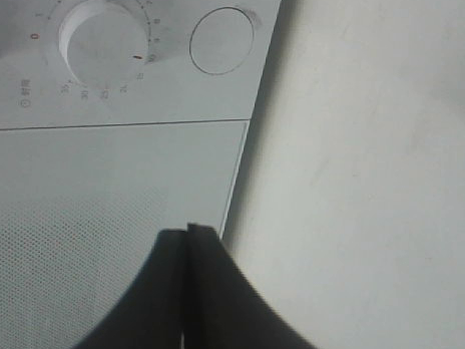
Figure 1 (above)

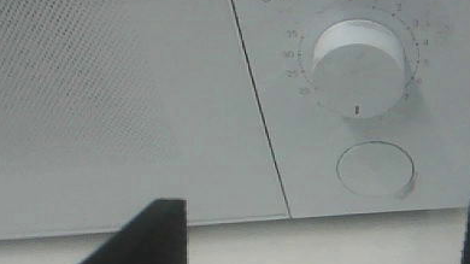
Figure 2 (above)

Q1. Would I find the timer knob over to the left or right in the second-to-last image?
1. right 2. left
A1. 2

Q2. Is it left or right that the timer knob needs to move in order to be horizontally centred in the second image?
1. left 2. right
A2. 1

